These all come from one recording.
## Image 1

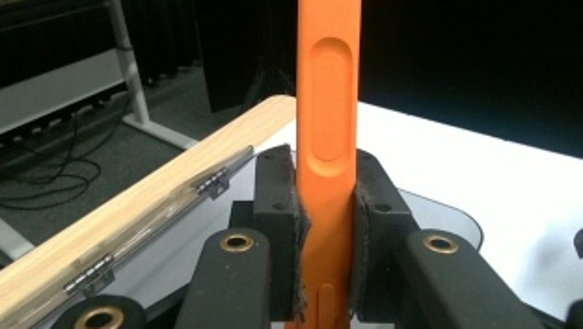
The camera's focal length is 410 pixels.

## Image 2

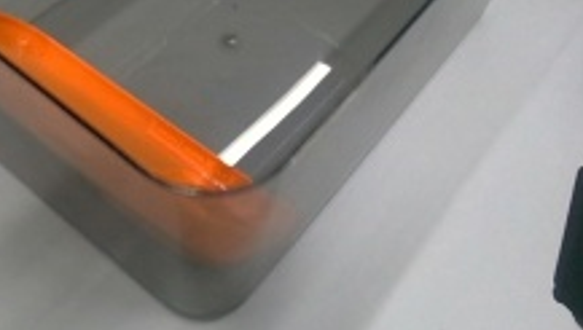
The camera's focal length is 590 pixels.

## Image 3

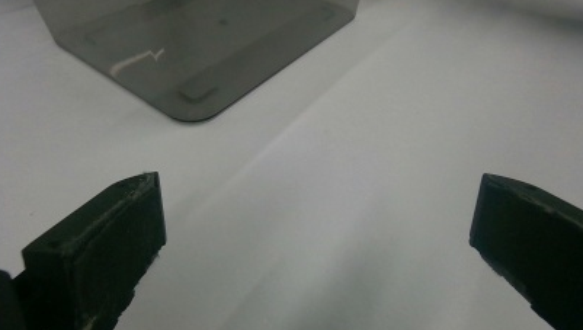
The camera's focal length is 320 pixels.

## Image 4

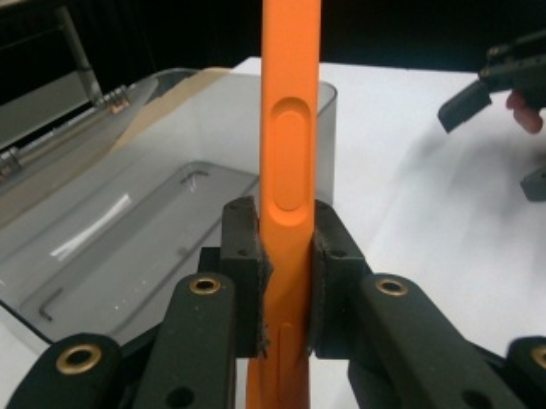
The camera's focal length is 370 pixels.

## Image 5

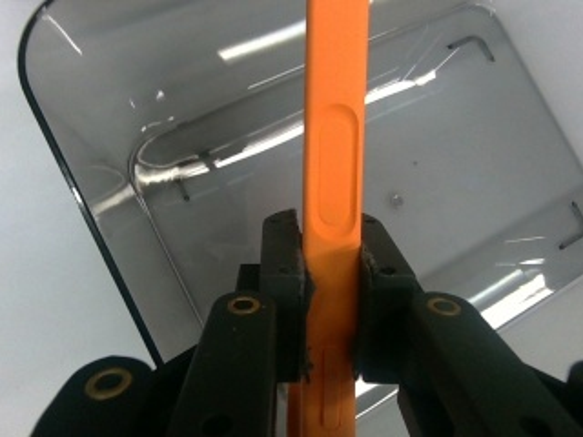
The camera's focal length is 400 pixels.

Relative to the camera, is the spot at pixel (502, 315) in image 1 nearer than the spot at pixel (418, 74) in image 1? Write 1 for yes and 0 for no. 1
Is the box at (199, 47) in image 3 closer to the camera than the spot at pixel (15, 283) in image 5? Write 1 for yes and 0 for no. 0
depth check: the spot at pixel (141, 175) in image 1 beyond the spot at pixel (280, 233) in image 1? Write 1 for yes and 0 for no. 1
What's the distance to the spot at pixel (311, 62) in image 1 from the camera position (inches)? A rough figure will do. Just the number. 3
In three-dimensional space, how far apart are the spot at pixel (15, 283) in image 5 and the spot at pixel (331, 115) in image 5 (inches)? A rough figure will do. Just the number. 7
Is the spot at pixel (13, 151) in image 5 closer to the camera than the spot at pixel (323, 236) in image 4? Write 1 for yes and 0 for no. 0
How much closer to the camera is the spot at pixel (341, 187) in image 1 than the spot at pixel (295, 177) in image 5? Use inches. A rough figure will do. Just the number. 4
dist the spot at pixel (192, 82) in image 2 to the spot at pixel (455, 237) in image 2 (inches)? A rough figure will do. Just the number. 5
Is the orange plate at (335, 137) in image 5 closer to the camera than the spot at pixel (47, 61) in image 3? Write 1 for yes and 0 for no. 1
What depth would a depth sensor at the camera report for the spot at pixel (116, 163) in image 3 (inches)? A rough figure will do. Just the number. 7
